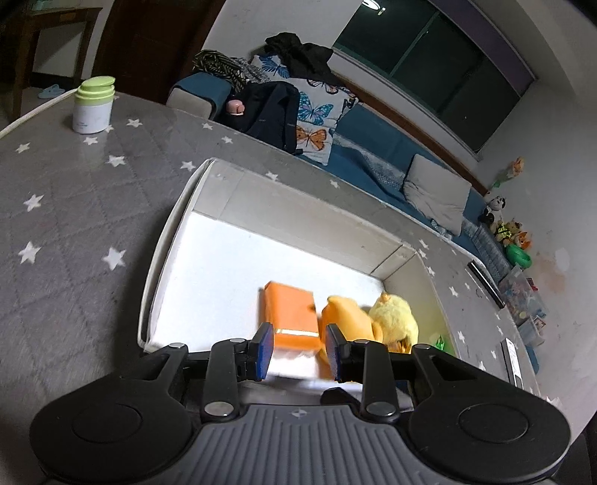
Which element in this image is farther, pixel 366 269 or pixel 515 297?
pixel 515 297

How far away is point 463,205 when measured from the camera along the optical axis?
6.156 feet

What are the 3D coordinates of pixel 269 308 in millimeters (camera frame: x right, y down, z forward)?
(-26, 37, 226)

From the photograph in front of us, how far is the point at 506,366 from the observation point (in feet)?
1.376

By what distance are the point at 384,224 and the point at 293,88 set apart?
0.899 m

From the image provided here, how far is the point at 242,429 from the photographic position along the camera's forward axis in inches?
2.09

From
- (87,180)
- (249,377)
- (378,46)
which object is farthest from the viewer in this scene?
(378,46)

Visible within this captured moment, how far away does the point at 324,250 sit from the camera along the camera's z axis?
1.058ft

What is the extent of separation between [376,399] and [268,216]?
238 millimetres

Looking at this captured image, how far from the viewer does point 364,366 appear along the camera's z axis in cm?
8.6

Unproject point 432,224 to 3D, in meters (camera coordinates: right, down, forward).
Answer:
(0.903, -0.265, 1.742)

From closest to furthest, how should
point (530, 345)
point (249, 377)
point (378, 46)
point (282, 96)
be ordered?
point (249, 377)
point (282, 96)
point (530, 345)
point (378, 46)

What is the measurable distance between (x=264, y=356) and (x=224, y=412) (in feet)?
0.187

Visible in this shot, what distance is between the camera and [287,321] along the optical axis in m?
0.219

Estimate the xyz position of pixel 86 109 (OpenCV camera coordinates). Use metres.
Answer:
(-0.283, -0.203, 0.240)

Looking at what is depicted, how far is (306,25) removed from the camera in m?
1.260

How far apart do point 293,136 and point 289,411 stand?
4.385 ft

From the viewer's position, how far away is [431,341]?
0.271m

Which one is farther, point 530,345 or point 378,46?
point 378,46

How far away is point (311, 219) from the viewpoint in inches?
11.47

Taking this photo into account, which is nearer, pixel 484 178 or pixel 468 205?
pixel 468 205

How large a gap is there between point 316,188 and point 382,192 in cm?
131.3

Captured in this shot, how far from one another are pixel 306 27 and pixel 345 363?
1.910 m
